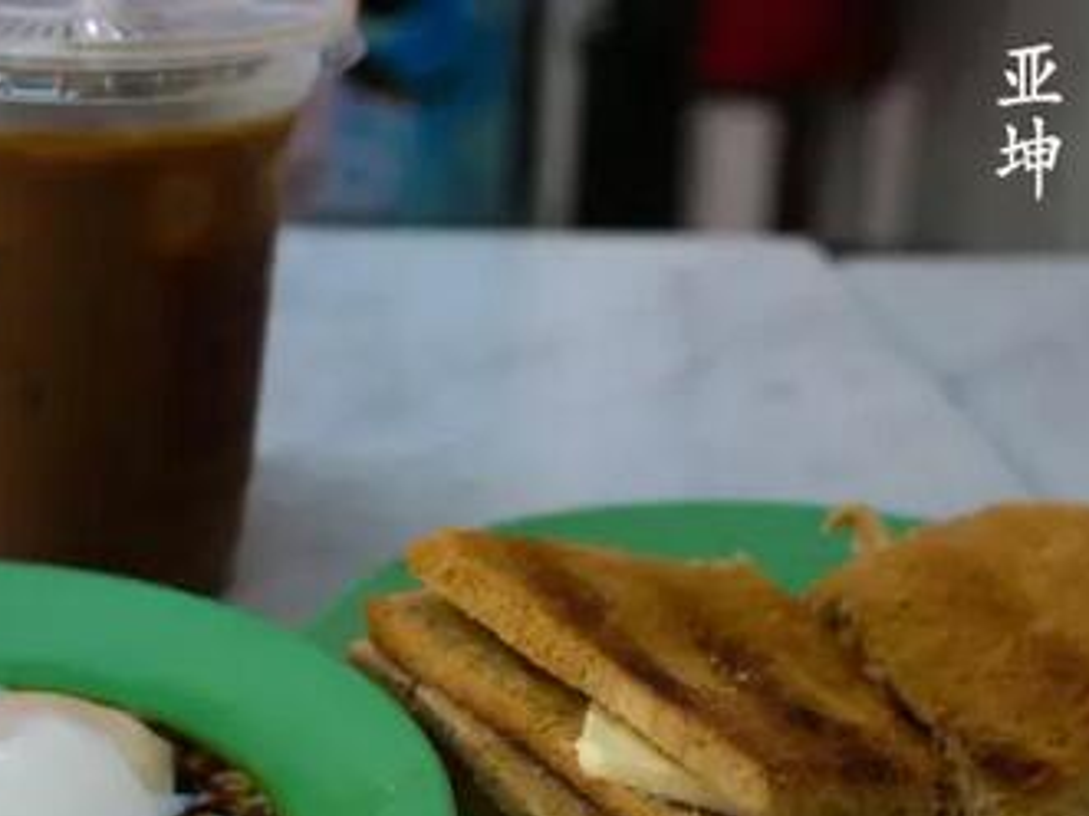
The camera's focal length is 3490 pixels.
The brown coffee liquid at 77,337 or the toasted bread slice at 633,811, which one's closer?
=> the toasted bread slice
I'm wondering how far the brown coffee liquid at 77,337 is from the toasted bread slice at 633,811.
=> approximately 6.1 in
